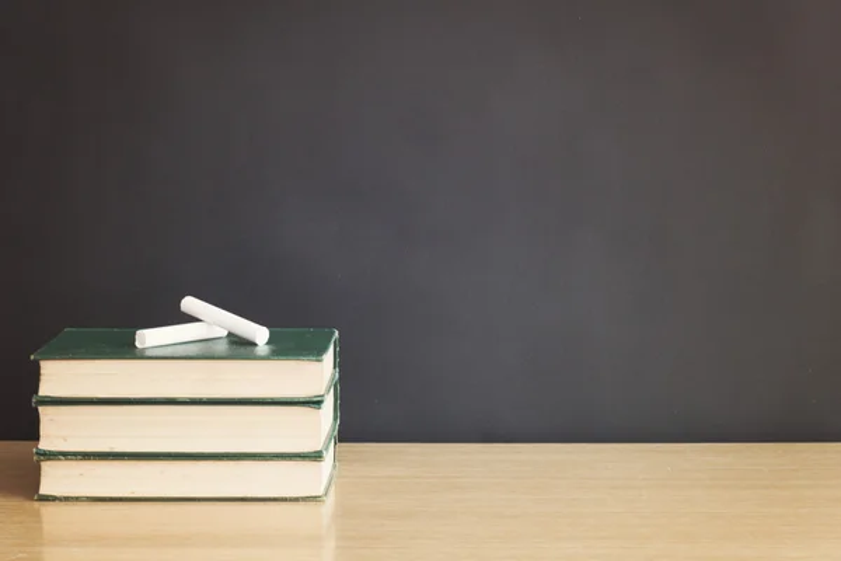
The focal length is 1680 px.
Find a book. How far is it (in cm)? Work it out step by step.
Location: (188, 365)
Opposite edges: (39, 368), (337, 365)
Size in the image = √((337 − 39)² + (368 − 365)²) = 298 px
Physical size ≈ 20.8 cm
Depth = focal length × physical size / size in the image = 1680 × 20.8 / 298 = 117.3 cm
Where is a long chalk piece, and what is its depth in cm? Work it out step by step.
Location: (177, 334)
Opposite edges: (135, 340), (224, 330)
Size in the image = √((224 − 135)² + (340 − 330)²) = 90 px
Physical size ≈ 6.5 cm
Depth = focal length × physical size / size in the image = 1680 × 6.5 / 90 = 121.3 cm
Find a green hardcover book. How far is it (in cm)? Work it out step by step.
Location: (187, 418)
Opposite edges: (41, 418), (338, 415)
Size in the image = √((338 − 41)² + (418 − 415)²) = 297 px
Physical size ≈ 20.8 cm
Depth = focal length × physical size / size in the image = 1680 × 20.8 / 297 = 117.7 cm
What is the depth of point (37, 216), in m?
1.341
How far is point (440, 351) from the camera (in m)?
1.357
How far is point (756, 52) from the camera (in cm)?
132.7
